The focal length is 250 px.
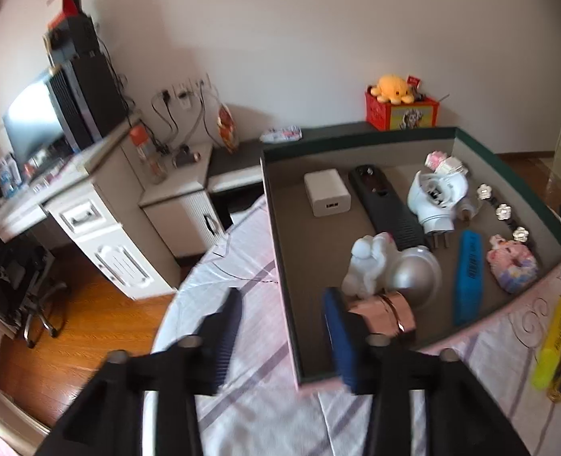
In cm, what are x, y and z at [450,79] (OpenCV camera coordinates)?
(101.9, -89.5, 101.2)

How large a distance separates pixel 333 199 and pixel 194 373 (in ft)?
0.694

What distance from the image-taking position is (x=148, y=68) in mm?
850

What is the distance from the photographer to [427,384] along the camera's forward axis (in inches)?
2.31

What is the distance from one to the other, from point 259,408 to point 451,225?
0.732 feet

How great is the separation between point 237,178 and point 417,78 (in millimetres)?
1095

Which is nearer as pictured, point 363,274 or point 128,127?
point 363,274

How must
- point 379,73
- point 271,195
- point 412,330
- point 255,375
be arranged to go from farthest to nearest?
point 379,73, point 271,195, point 255,375, point 412,330

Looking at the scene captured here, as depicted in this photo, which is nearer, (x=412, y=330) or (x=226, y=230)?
(x=412, y=330)

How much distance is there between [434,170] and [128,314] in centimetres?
135.9

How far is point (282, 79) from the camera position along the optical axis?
1008 mm

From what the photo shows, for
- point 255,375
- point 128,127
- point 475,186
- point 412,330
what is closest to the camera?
point 412,330

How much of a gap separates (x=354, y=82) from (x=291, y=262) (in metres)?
1.176

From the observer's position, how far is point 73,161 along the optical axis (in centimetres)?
66.1

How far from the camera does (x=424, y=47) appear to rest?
2.938 feet

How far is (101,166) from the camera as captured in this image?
67.5cm

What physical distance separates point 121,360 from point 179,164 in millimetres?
1087

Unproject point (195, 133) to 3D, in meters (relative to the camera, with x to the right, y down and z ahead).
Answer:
(-0.422, -0.468, 1.114)

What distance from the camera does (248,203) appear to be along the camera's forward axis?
1018 mm

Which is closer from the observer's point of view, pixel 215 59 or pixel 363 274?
pixel 363 274

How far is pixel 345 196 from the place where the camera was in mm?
244

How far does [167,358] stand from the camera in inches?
2.53

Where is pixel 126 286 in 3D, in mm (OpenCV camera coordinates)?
(-748, 281, 1010)
